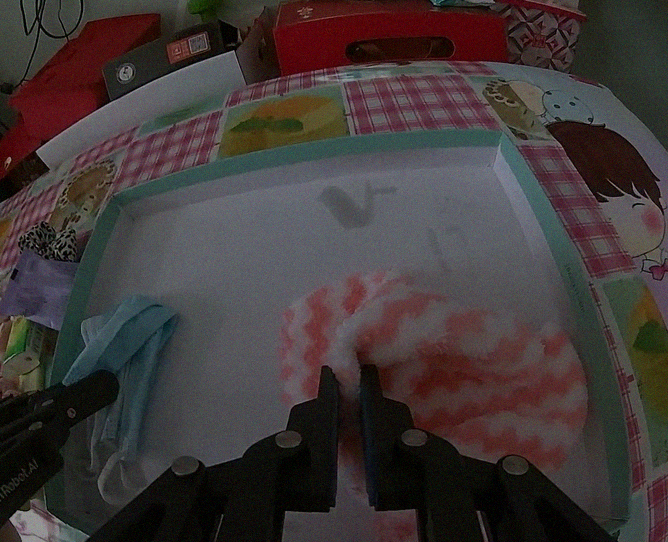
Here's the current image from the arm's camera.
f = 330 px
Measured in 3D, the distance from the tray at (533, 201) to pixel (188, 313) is 8.1in.
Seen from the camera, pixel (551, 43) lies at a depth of 14.3in.
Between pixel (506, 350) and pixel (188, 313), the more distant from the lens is pixel (188, 313).
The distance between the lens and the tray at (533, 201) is 6.2in.
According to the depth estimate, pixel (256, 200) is 8.3in from the camera.
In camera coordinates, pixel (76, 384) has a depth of 4.7in.
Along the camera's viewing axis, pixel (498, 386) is 4.4in out.
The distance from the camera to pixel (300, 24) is 13.1in.
